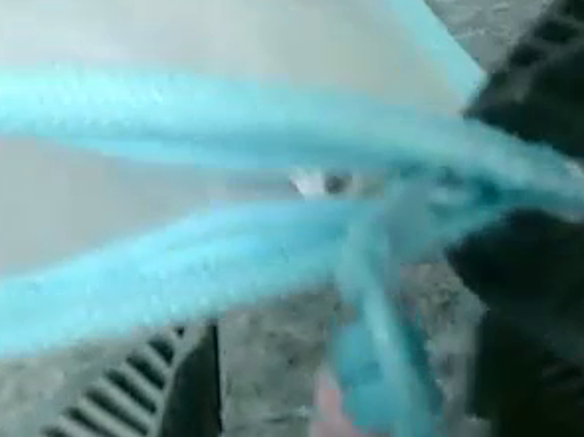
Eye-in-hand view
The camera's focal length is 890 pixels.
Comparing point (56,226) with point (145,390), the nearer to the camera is point (145,390).
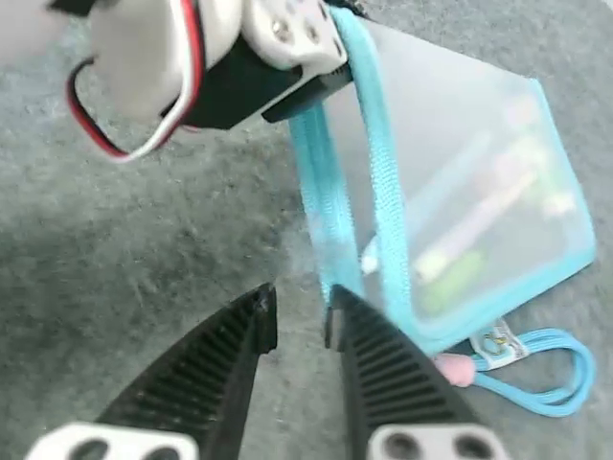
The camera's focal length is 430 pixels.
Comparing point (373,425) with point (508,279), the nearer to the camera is point (373,425).
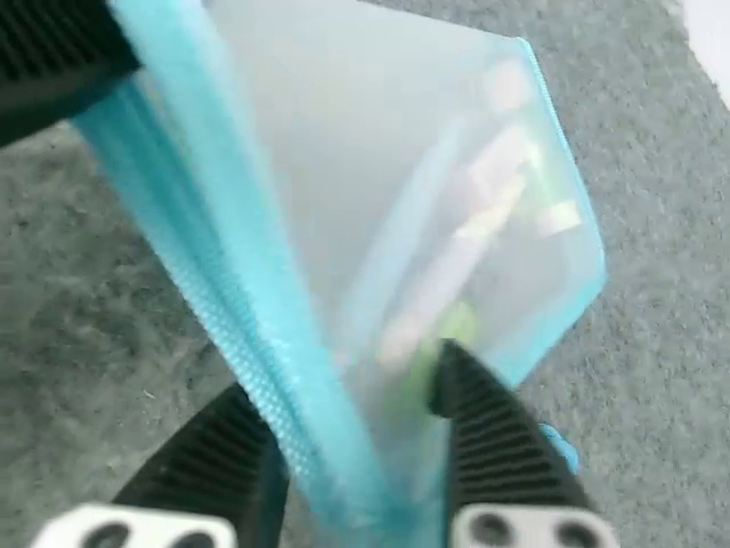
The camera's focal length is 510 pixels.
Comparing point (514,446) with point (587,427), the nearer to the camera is point (514,446).
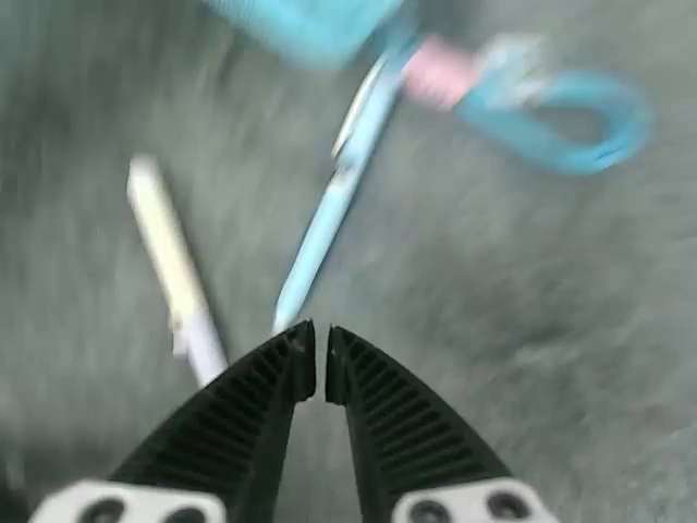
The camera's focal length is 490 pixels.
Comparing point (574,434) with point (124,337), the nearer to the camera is point (124,337).
